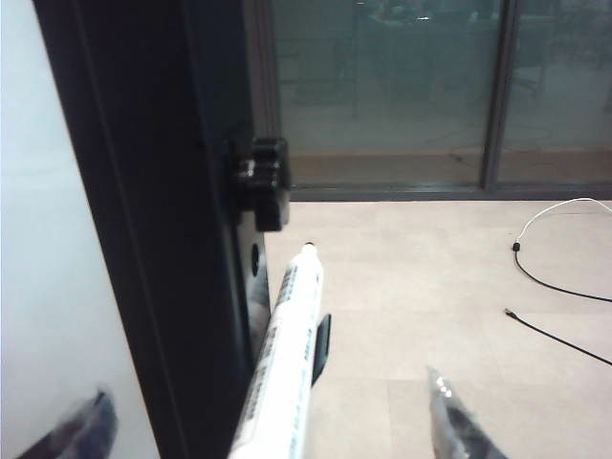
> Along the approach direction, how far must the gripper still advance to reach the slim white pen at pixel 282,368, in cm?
The slim white pen at pixel 282,368 lies ahead of the gripper tips, along the gripper axis, by 1.2 centimeters.
